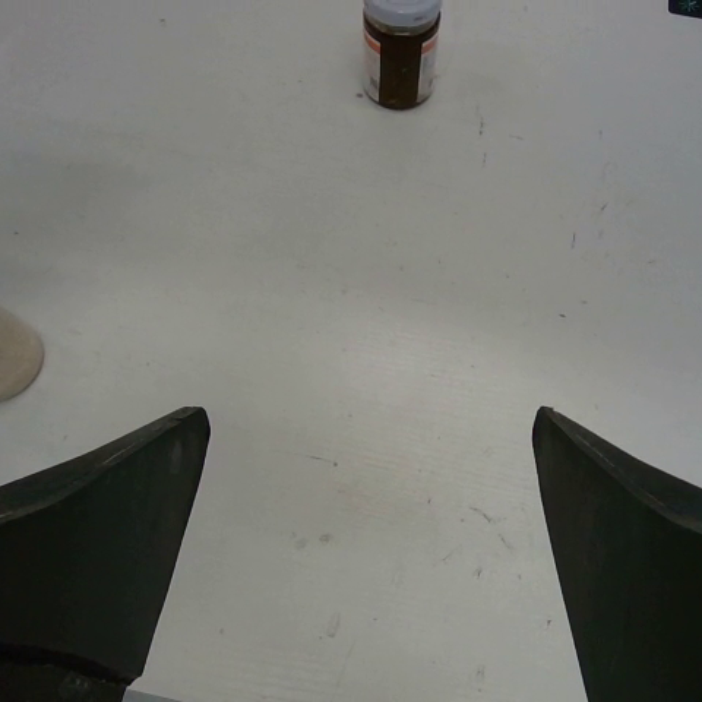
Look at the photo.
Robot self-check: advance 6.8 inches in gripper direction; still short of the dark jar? Yes.
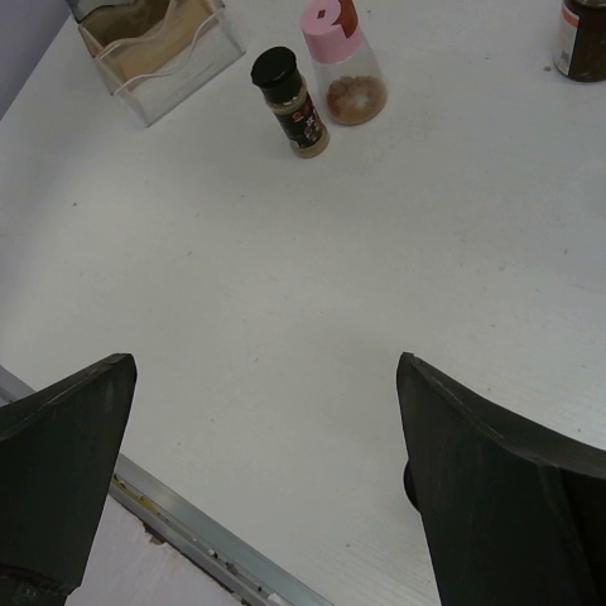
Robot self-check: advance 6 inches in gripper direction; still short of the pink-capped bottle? Yes.
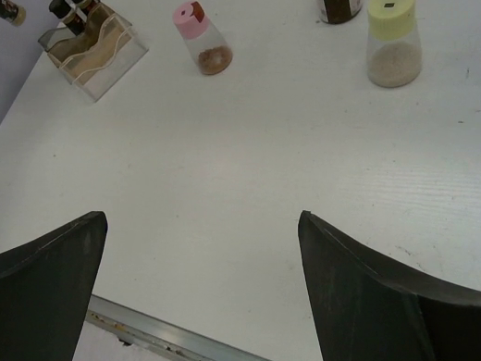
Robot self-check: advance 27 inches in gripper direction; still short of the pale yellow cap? No.
